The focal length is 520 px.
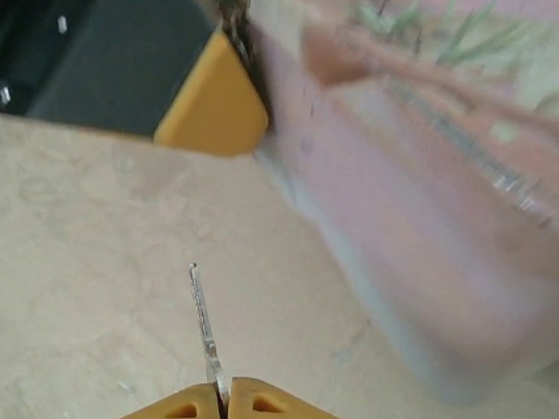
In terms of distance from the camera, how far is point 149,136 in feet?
0.477

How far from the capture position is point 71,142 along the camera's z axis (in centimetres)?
36.3

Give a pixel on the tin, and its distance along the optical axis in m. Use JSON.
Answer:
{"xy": [438, 106], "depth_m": 0.107}

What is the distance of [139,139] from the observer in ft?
0.477

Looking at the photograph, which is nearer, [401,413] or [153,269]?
[401,413]

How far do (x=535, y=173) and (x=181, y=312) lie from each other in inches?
8.07

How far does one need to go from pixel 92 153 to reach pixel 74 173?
0.019 meters

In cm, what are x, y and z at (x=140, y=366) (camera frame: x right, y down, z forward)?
(-7.1, 8.1, 25.9)

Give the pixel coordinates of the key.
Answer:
(205, 328)

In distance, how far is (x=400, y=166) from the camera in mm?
122

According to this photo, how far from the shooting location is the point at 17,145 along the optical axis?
0.385m

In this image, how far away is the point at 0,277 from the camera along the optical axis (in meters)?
0.322

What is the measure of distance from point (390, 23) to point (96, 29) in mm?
76

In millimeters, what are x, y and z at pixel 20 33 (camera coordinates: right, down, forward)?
(-71, -49, 136)

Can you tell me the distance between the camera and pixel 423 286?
0.131 m

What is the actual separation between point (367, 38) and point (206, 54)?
0.157 feet

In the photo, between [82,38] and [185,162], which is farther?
[185,162]

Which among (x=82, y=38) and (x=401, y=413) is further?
(x=401, y=413)

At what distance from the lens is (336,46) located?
12.4cm

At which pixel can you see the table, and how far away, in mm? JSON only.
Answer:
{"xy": [42, 237], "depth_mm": 327}
